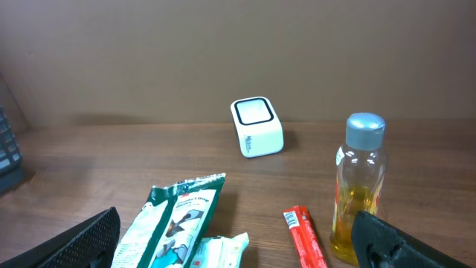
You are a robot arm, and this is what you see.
[request] The red packet @ (296, 214): how far in front of the fingers, along the direction the hand points, in millimeters? Tell me briefly.
[reply] Roughly 177 mm ahead of the tips.
[request] What lateral correction lines the TCP up with the mint-green packet @ (159, 243), in millimeters? Tell me briefly.
[reply] 94 mm left or so.
[request] How far sideways must you move the gripper to be aligned with the red packet @ (296, 214), in millimeters? Tell me briefly.
[reply] Close to 80 mm right.
[request] How far must the jaws travel forward to reach the level of the mint-green packet @ (159, 243), in millimeters? Tell me briefly.
[reply] Approximately 138 mm.
